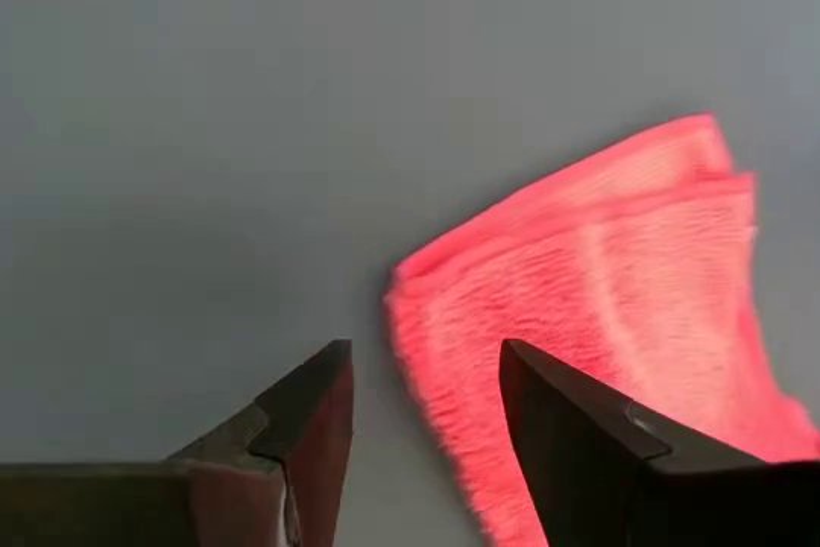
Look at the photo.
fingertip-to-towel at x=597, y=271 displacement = Right by 6.0 cm, up by 0.3 cm, forward by 5.5 cm.
